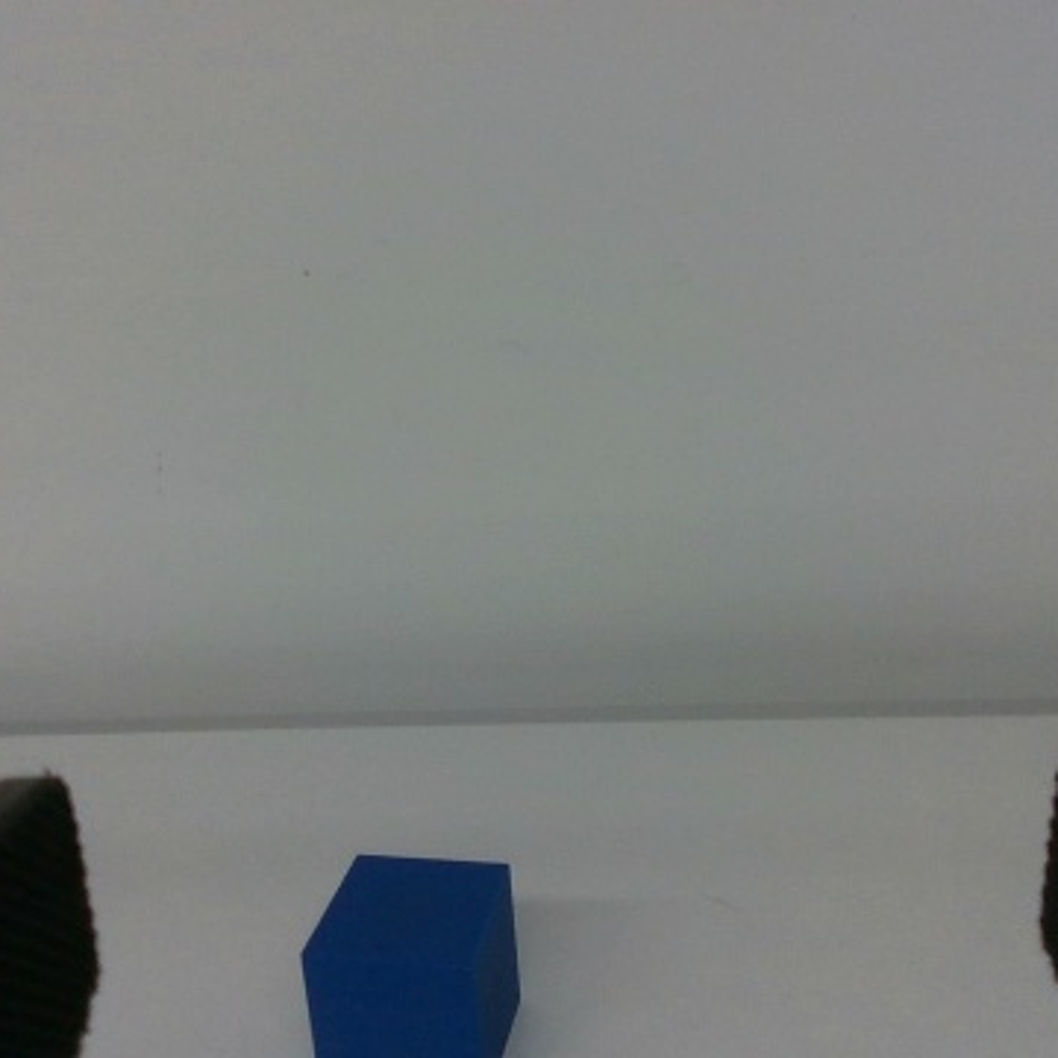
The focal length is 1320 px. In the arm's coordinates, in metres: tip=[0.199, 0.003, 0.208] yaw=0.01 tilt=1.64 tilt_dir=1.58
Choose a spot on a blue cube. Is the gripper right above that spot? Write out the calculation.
Blue cube: at (415, 956)
Where the gripper would land: below the image
Error right in the image ≈ -0.043 m
Error up in the image ≈ 0.219 m
Image right, in the arm's axes = (cos(yaw), sin(yaw)) = (cos(0.01), sin(0.01)) = (1.000, 0.010)
Image up, in the arm's axes = (-sin(yaw), cos(yaw)) = (-0.010, 1.000)
Move = error right · image right + error up · image up = -0.043 · (1.000, 0.010) + 0.219 · (-0.010, 1.000) = (-0.045, 0.219) m
New position = tip + move = (0.199, 0.003) + (-0.045, 0.219) = (0.154, 0.222) m
Length of the move = √((-0.045)² + 0.219²) = 0.224 m
Lined up (within 0.02 m)? 0.224 ≥ 0.02, so no
